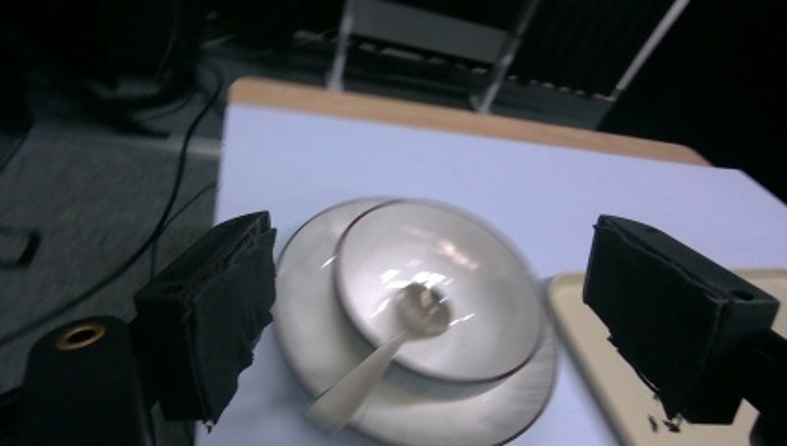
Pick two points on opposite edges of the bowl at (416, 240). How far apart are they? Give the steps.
Actual size ≈ 11.3 cm
Edges: (352, 224), (528, 359)
Apparent size = √((528 − 352)² + (359 − 224)²) = 222 px
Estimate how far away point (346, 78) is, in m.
1.892
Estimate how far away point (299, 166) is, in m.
0.354
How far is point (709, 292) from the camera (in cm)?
6.4
